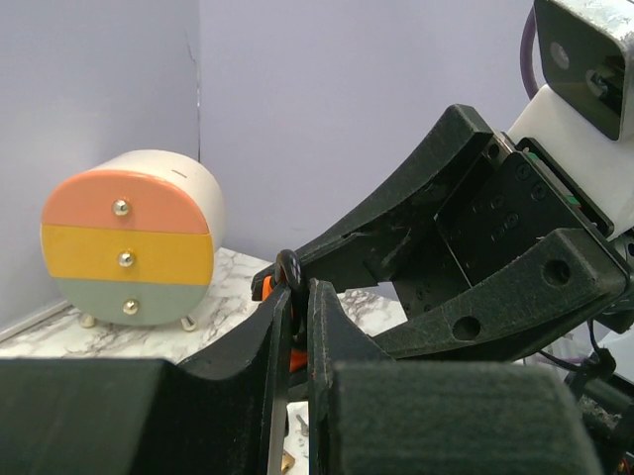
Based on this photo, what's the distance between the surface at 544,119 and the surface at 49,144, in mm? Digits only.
652

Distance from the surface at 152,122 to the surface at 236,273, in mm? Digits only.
333

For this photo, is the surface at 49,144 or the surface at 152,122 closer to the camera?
surface at 49,144

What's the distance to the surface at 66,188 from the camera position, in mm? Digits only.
494

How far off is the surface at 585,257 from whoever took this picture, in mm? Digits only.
104

